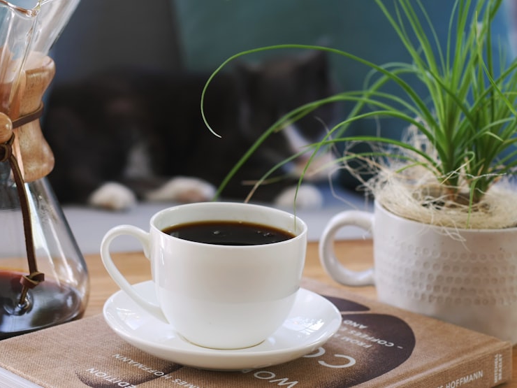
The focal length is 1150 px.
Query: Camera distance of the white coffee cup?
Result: approximately 63.2 cm
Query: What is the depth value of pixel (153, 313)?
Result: approximately 68.1 cm
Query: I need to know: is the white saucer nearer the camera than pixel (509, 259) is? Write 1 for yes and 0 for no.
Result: 1
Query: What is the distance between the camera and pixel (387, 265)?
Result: approximately 77.1 cm
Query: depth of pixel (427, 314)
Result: approximately 75.2 cm
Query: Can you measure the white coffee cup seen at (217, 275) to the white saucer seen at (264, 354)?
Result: approximately 5.1 cm
